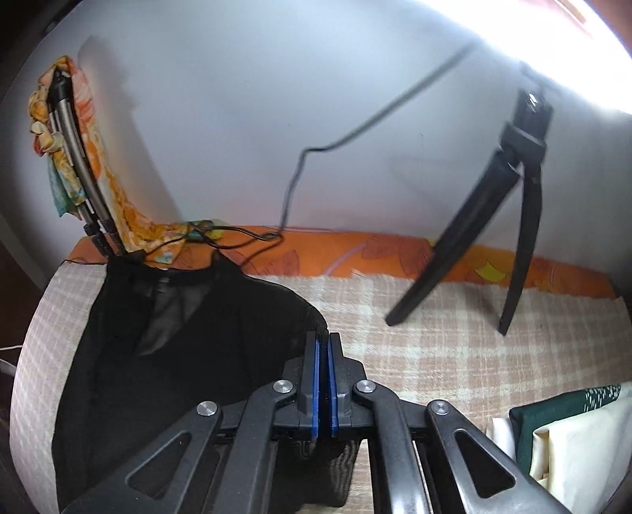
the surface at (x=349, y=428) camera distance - 6.1 cm.
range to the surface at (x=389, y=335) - 20.2 cm.
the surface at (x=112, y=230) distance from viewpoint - 24.0 cm.
